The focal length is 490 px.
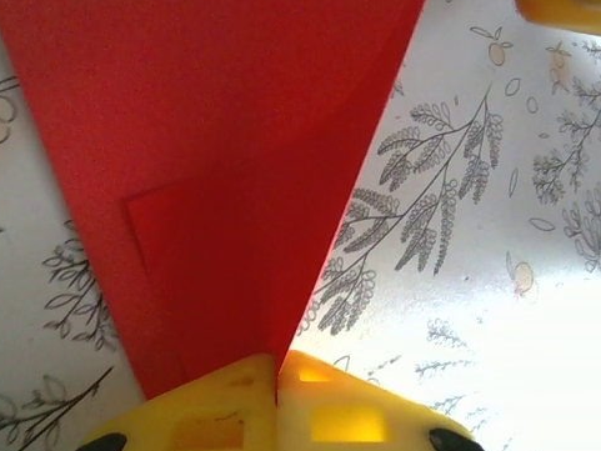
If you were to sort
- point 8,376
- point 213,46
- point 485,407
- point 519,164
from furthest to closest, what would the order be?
point 519,164 → point 485,407 → point 213,46 → point 8,376

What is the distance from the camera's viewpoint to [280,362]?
86mm

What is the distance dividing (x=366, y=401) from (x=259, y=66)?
7.0 cm

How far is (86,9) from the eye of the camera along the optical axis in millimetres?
84

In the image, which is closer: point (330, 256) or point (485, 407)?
point (330, 256)

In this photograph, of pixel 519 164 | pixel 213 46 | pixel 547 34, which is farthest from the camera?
pixel 547 34

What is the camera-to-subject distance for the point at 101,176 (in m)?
0.084

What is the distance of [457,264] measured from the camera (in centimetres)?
13.7

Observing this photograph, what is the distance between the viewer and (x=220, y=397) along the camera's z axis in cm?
7.4

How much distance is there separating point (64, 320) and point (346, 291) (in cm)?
6.1

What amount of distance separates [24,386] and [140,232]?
31 mm

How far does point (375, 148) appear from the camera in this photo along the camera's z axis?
0.125 metres

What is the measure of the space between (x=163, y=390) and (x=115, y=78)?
0.057 m

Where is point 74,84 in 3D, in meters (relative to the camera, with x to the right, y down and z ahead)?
(-0.040, -0.025, 0.083)

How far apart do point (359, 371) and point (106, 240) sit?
6.3 centimetres

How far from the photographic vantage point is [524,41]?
0.175 metres

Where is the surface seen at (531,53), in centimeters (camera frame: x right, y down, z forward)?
(8.3, -6.2, 17.7)

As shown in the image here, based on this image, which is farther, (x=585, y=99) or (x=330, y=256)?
(x=585, y=99)

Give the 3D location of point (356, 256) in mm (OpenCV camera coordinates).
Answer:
(13, 7, 117)

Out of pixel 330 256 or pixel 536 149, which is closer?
pixel 330 256

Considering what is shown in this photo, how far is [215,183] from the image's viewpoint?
0.096 meters

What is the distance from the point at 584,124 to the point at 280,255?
0.151m

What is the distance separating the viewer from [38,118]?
0.261 ft
